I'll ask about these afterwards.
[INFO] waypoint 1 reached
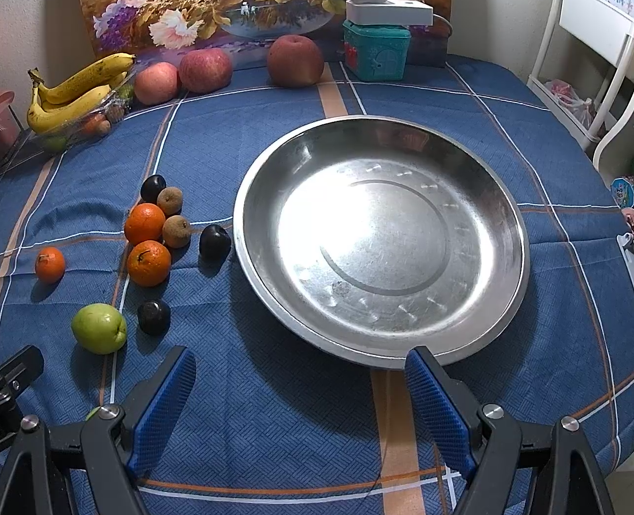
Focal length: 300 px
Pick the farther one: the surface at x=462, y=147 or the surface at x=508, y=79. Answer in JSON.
{"result": "surface at x=508, y=79"}
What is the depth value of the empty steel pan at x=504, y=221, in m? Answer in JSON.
{"result_m": 0.224}
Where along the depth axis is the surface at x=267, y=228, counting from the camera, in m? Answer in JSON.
{"result_m": 0.234}
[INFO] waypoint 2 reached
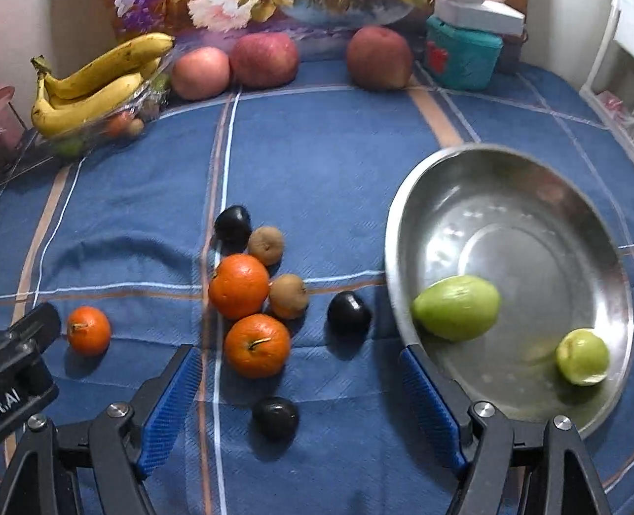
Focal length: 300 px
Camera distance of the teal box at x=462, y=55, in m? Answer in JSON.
{"result_m": 0.266}
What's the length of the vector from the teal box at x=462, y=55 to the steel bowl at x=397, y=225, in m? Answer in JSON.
{"result_m": 0.264}
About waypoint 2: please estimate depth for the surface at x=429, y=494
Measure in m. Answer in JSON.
{"result_m": 0.131}
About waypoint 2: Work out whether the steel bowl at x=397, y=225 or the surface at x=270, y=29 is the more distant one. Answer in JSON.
{"result": "surface at x=270, y=29"}
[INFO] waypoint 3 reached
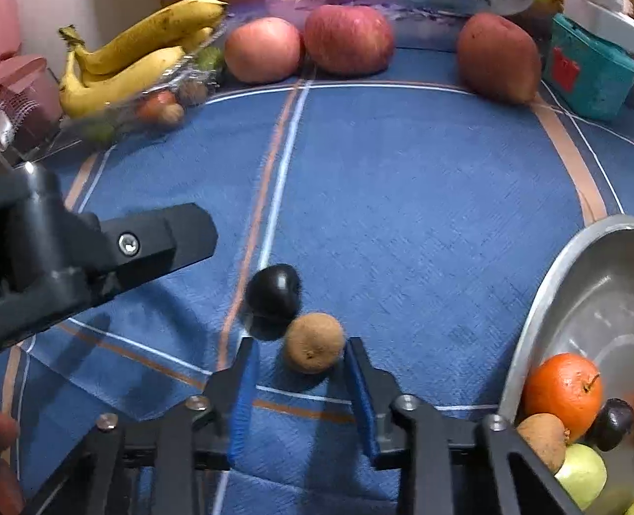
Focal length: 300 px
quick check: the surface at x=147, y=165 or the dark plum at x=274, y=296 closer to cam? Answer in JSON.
{"result": "dark plum at x=274, y=296"}
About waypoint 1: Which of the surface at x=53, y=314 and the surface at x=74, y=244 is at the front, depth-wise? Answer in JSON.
{"result": "surface at x=53, y=314"}
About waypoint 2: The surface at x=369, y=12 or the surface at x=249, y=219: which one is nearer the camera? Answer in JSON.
{"result": "surface at x=249, y=219"}
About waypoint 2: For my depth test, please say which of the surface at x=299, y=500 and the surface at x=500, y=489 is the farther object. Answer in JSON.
{"result": "surface at x=299, y=500"}
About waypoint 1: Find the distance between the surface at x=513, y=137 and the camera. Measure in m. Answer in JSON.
{"result_m": 0.321}
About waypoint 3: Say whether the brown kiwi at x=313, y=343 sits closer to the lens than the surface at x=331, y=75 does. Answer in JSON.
{"result": true}
